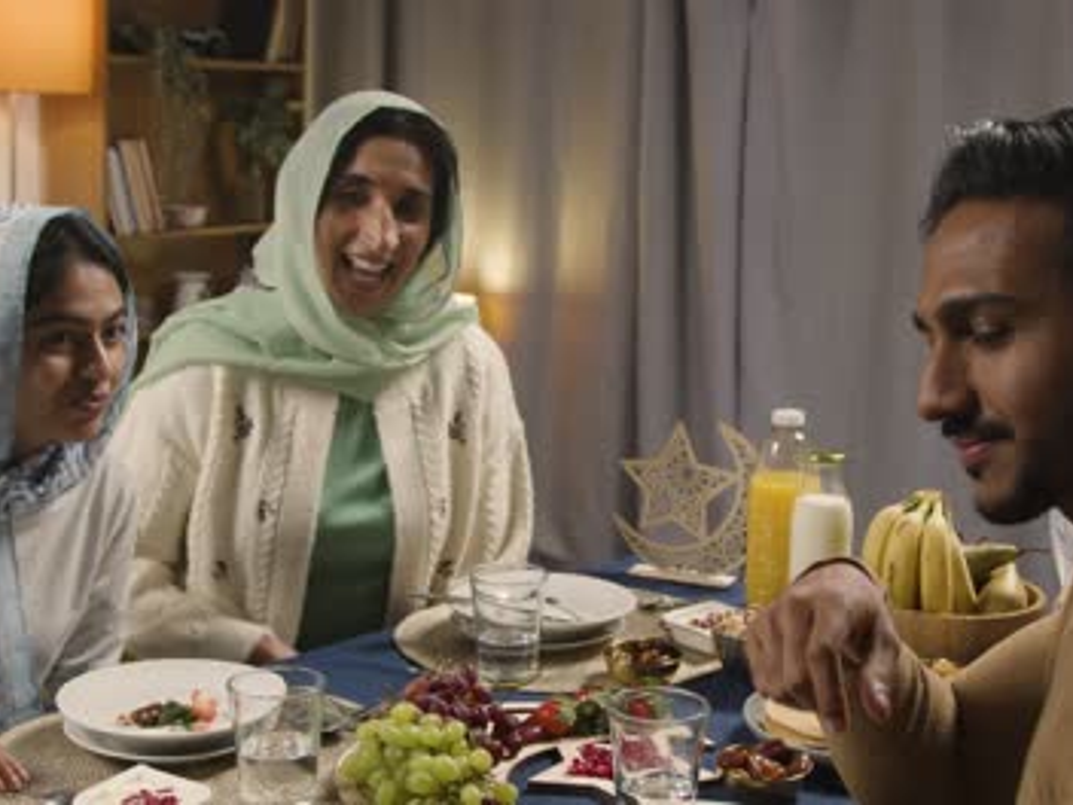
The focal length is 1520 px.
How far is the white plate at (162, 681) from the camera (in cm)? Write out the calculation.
Edge pixels: (57, 710), (231, 710)
Real span ≈ 19.4 cm
Span in pixels = 231 - 57 = 174 px
Distance = focal length * real span / span in pixels = 1520 * 19.4 / 174 = 169.5 cm
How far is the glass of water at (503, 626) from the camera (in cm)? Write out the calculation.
Edge pixels: (507, 566), (507, 687)
Real span ≈ 14.7 cm
Span in pixels = 687 - 566 = 121 px
Distance = focal length * real span / span in pixels = 1520 * 14.7 / 121 = 184.7 cm
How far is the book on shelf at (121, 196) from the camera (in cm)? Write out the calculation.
Edge pixels: (109, 146), (128, 235)
Real span ≈ 24.3 cm
Span in pixels = sqrt((128 - 109)^2 + (235 - 146)^2) = 91 px
Distance = focal length * real span / span in pixels = 1520 * 24.3 / 91 = 405.9 cm
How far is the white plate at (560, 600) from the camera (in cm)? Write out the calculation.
Edge pixels: (452, 608), (636, 608)
Real span ≈ 25.2 cm
Span in pixels = 636 - 452 = 184 px
Distance = focal length * real span / span in pixels = 1520 * 25.2 / 184 = 208.2 cm
